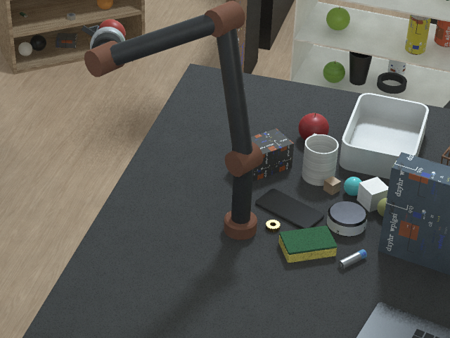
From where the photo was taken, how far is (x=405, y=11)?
309.4 centimetres

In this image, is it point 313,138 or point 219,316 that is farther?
point 313,138

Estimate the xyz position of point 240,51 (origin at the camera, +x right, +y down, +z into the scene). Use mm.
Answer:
(56, -417, 3560)

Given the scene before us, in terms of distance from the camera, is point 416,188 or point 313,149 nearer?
point 416,188

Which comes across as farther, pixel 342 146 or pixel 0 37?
pixel 0 37

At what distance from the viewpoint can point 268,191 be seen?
2253 millimetres

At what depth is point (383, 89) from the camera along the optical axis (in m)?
3.35

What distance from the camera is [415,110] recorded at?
2.47 metres

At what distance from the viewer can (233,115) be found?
1977 mm

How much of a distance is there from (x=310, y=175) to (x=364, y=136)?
0.787ft

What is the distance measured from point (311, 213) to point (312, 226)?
1.56 inches

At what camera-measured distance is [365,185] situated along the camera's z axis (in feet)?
7.27

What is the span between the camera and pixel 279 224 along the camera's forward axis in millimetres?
2160

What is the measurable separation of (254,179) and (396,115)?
1.439 feet

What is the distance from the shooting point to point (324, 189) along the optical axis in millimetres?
2275

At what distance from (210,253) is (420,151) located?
63.2 cm

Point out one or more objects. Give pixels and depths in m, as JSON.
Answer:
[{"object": "battery", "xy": [352, 259], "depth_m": 2.068}, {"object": "mug", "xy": [319, 158], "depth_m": 2.246}]

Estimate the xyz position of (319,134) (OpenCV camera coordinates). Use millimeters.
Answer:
(224, -83, 2386)
